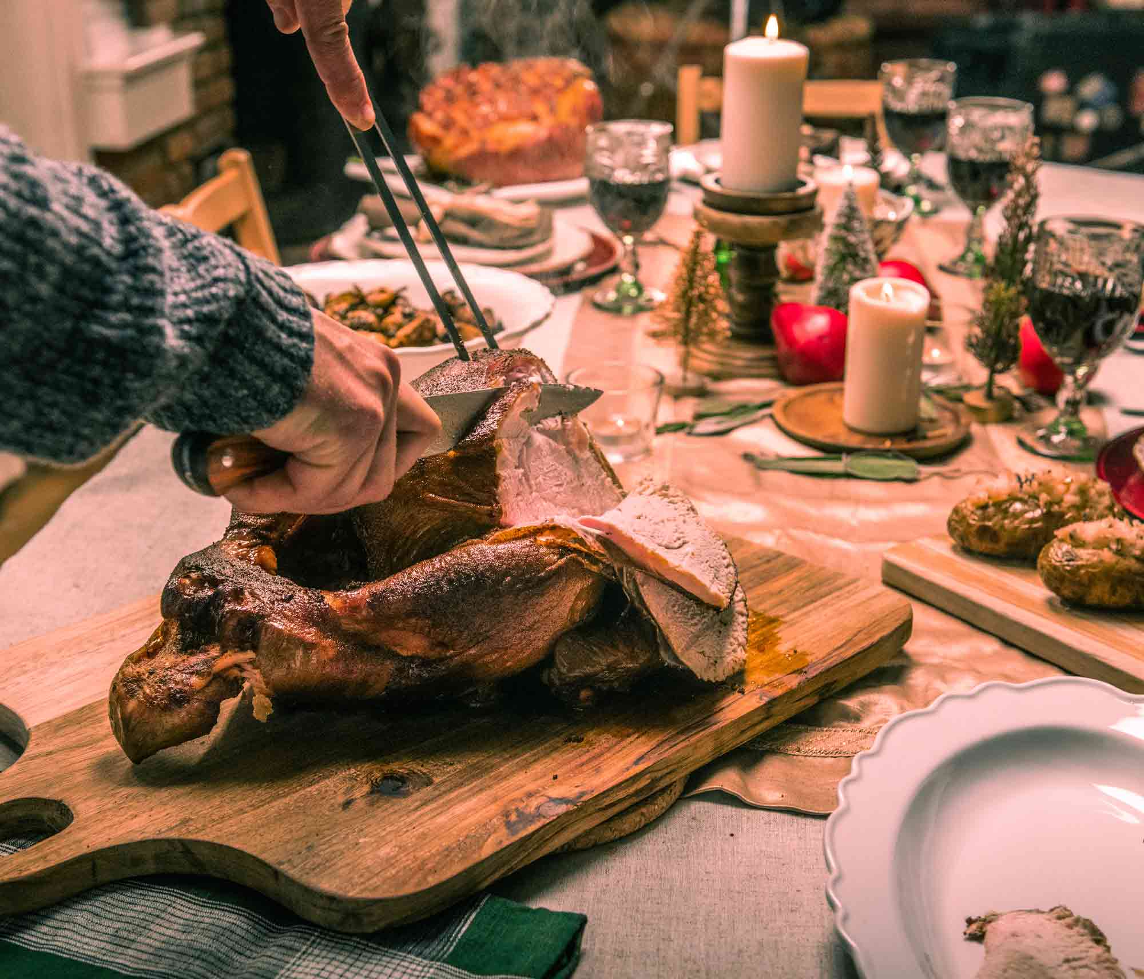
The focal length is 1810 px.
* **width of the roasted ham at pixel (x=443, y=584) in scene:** 0.21 m
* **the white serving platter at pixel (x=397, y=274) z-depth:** 1.66 m
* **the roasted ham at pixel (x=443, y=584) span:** 0.38 m
